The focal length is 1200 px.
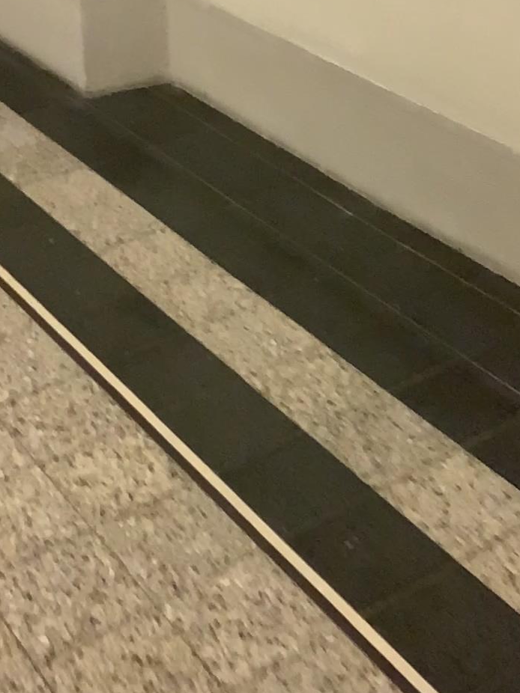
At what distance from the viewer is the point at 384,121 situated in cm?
283

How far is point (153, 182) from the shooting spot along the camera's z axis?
9.99 ft

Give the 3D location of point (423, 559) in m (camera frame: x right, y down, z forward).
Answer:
(0.26, 0.34, 1.93)

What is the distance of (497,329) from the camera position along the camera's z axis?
8.10 feet

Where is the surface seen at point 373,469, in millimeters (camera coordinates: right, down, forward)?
(199, 215, 2114)

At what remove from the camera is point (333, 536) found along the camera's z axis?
77.7 inches

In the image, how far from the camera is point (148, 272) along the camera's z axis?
2667 millimetres

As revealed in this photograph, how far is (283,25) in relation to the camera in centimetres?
305

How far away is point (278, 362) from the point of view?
7.80ft

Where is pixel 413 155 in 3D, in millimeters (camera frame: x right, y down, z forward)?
(356, -446, 2774)

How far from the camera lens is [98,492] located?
81.6 inches

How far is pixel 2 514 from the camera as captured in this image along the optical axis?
6.64 ft
